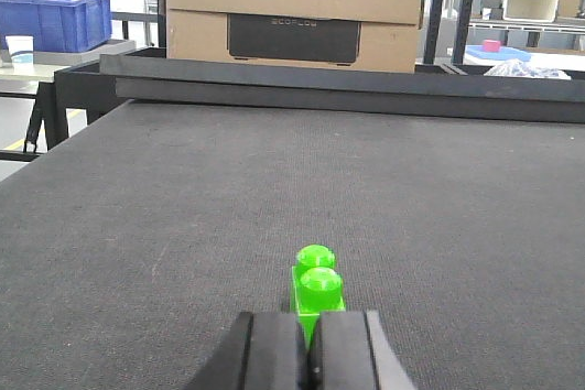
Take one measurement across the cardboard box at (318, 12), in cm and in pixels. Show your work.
True size ≈ 43.1 cm
Opposite edges: (168, 12), (421, 12)
Size in the image = 421 - 168 = 253 px
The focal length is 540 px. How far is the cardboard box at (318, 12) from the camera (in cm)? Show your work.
Distance from the camera = focal length · true size / size in the image = 540 · 43.1 / 253 = 92.0 cm
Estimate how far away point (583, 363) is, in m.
0.364
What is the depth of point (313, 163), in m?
0.731
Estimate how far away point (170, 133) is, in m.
0.837
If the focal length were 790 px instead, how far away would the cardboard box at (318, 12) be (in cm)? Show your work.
Distance from the camera = focal length · true size / size in the image = 790 · 43.1 / 253 = 134.6 cm
